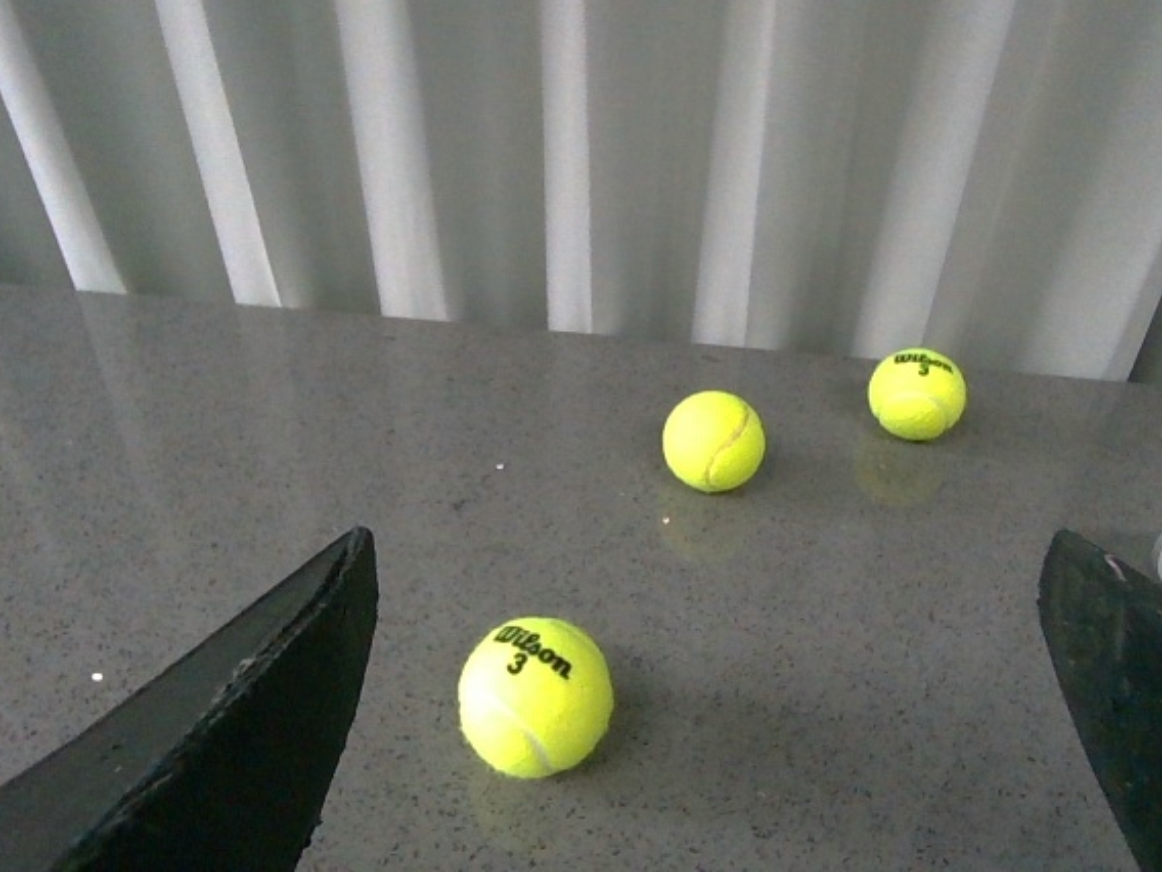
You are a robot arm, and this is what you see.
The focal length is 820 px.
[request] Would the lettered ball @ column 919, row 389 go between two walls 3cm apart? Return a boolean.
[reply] false
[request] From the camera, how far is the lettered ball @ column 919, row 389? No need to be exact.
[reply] 59cm
